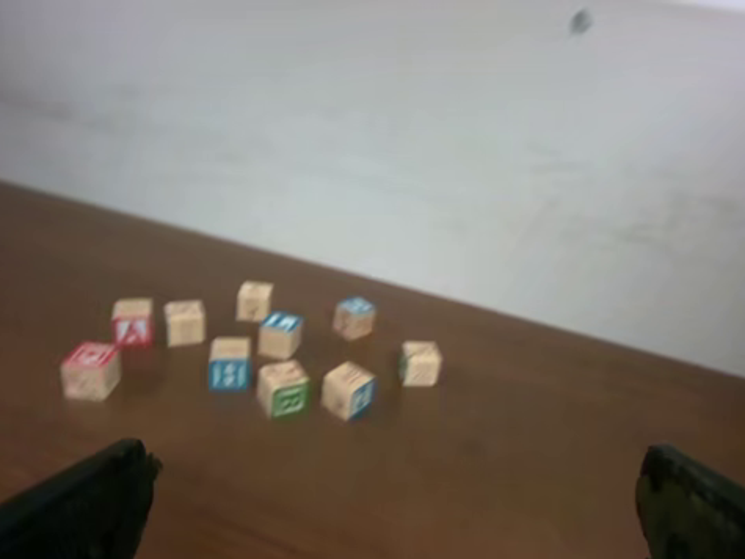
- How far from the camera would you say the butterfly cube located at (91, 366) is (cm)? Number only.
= 38.0
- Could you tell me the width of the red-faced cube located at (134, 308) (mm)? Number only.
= 33
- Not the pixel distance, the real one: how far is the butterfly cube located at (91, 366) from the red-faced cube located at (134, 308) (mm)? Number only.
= 89
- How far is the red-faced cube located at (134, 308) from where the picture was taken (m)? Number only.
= 0.459
